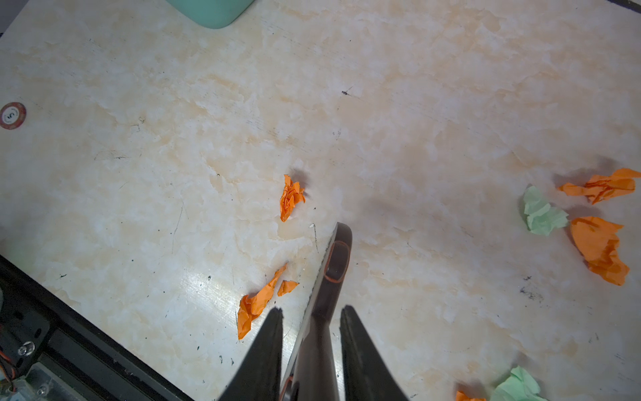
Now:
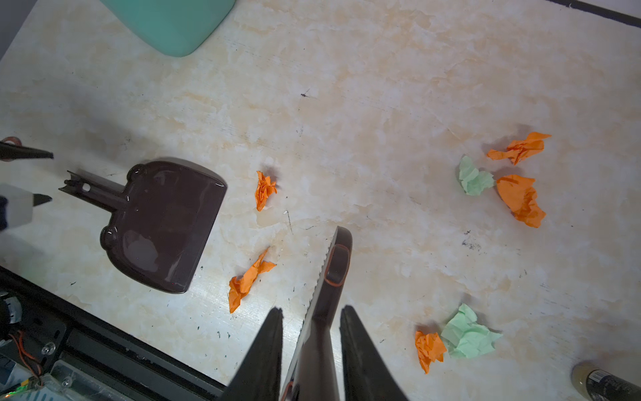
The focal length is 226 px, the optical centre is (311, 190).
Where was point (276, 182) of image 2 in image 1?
[305, 190]
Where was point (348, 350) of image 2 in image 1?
on the gripper
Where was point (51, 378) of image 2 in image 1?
[26, 383]
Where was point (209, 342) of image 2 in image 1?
[208, 367]
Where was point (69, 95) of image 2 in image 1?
[83, 64]
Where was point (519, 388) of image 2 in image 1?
out of view
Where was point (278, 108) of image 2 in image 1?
[315, 105]
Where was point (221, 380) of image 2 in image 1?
out of view
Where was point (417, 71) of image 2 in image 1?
[480, 80]
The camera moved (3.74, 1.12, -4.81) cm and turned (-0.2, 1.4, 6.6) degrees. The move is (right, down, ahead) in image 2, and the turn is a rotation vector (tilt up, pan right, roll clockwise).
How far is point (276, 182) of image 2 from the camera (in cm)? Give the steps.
In image 1: (305, 190)
Lens distortion: small
Without the rotation = (305, 190) rotated by (0.2, -1.4, -6.6) degrees = (299, 190)
Shift in x = 299 - 276 = 23 px
Pixels from centre = 299 - 311 = -12 px
Depth = (focal length · move right - pixels from centre · move ahead) / shift = (226 · 3.74 - (-12) · (-4.81)) / 23 = (845.24 - 57.72) / 23 = 787.52 / 23 = 34.2 cm
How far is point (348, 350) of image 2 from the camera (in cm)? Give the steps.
In image 1: it moves with the camera, so can't triangulate
Estimated depth ≈ 7.1 cm
